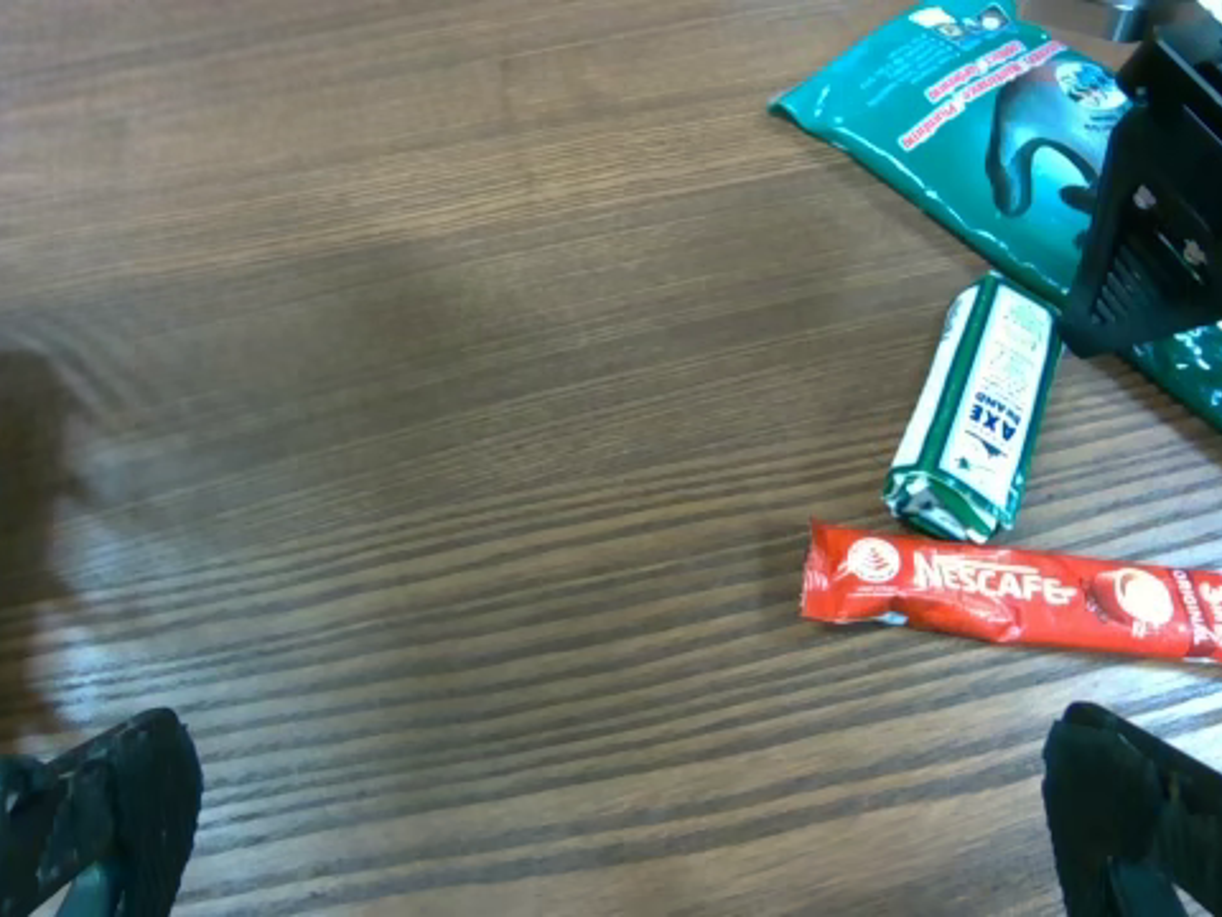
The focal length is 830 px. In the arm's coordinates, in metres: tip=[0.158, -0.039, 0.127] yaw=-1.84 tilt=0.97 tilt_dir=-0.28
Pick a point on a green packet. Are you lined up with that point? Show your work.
Green packet: at (955, 485)
Spot straight below the gripper: (611, 848)
Gap right in the picture ~ 0.102 m
Gap up in the picture ~ 0.100 m
Picture right, in the arm's axes = (cos(yaw), sin(yaw)) = (cos(-1.84), sin(-1.84)) = (-0.266, -0.964)
Picture up, in the arm's axes = (-sin(yaw), cos(yaw)) = (0.964, -0.266)
Move = gap right * picture right + gap up * picture up = 0.102 * (-0.266, -0.964) + 0.100 * (0.964, -0.266) = (0.069, -0.125) m
New position = tip + move = (0.158, -0.039) + (0.069, -0.125) = (0.227, -0.164) m
Distance to move = sqrt(0.069**2 + (-0.125)**2) = 0.143 m
Lined up (within 0.02 m)? 0.143 >= 0.02, so no
